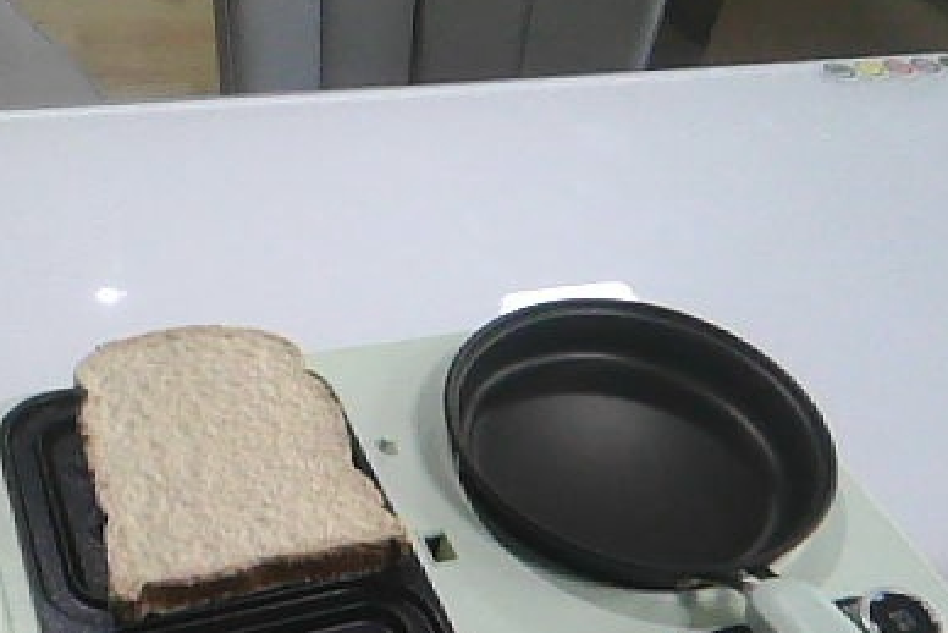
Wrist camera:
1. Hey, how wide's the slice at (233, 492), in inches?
Looks like 3.8in.
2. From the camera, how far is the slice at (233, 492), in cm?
It's 44.0cm away.
